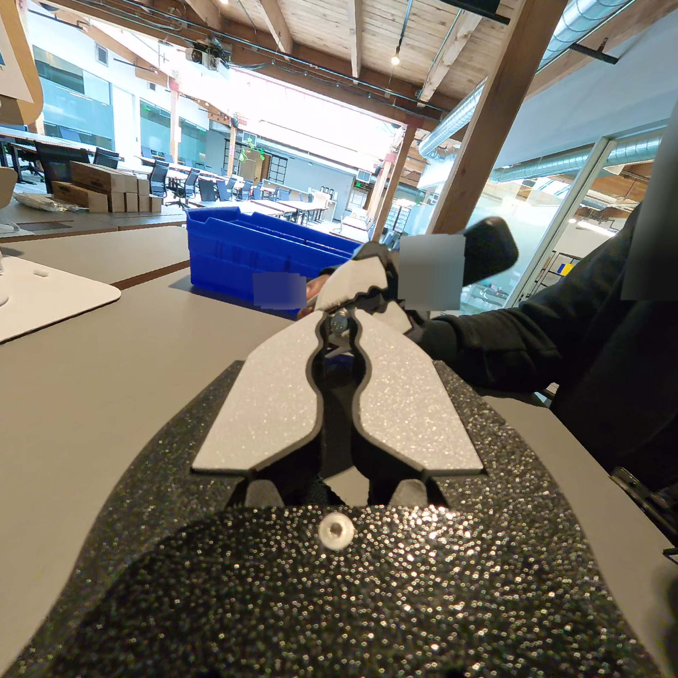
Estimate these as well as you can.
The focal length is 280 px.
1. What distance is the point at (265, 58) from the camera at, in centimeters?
490.1
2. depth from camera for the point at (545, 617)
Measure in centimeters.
4.1
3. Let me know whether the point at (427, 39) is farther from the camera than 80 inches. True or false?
True.
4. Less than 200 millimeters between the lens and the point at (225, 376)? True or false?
True.
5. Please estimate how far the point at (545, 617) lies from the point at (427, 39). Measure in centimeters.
559.1
